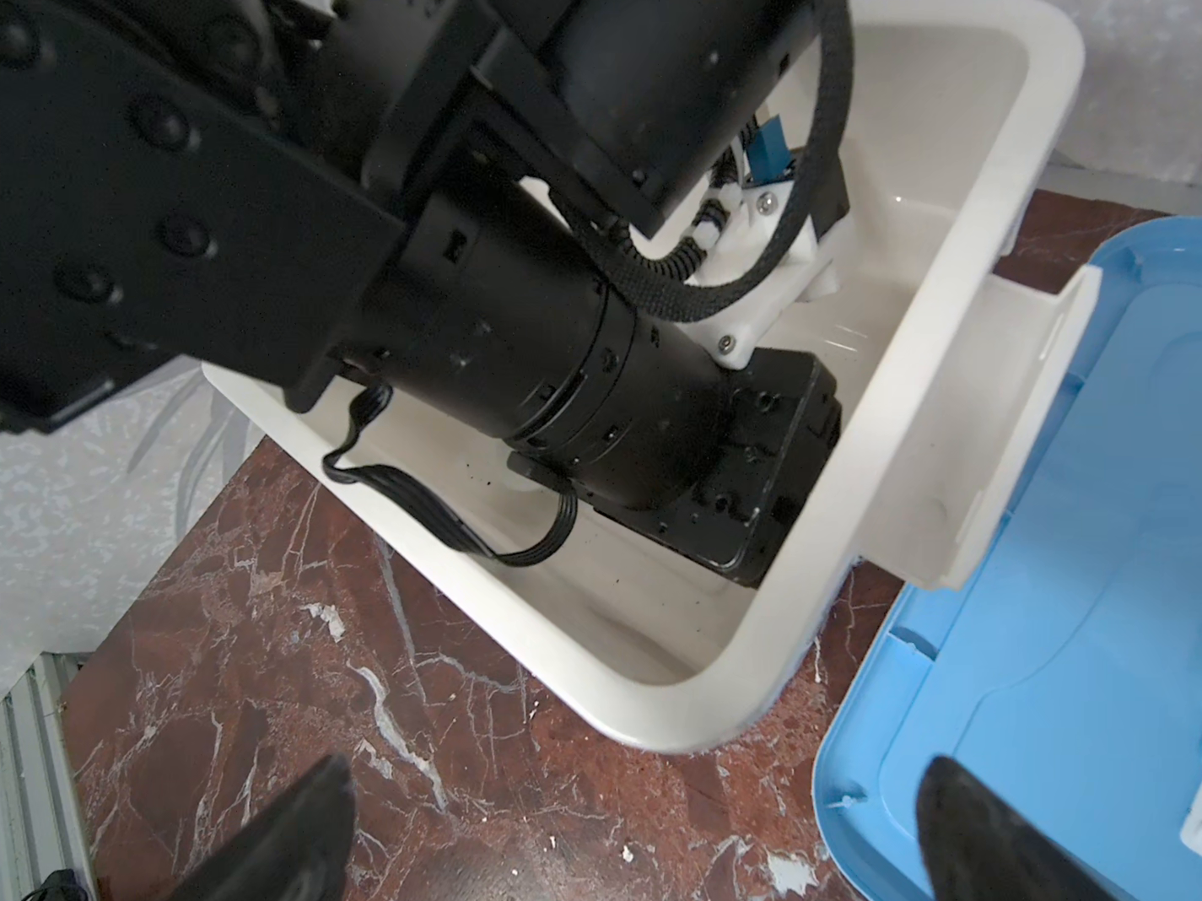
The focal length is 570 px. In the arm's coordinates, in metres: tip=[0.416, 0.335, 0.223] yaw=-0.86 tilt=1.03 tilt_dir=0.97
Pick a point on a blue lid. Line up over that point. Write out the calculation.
Blue lid: pixel (1198, 515)
Going straight down, the gripper lands at: (801, 787)
Gap right in the image ≈ 0.181 m
Gap up in the image ≈ 0.094 m
Image right, in the arm's axes = (cos(yaw), sin(yaw)) = (cos(-0.86), sin(-0.86)) = (0.652, -0.758)
Image up, in the arm's axes = (-sin(yaw), cos(yaw)) = (0.758, 0.652)
Move = gap right * image right + gap up * image up = 0.181 * (0.652, -0.758) + 0.094 * (0.758, 0.652) = (0.189, -0.076) m
Target = tip + move = (0.416, 0.335) + (0.189, -0.076) = (0.605, 0.259) m
Length of the move = sqrt(0.189^2 + (-0.076)^2) = 0.204 m
Lined up before the move (within 0.02 m)? 0.204 >= 0.02, so no
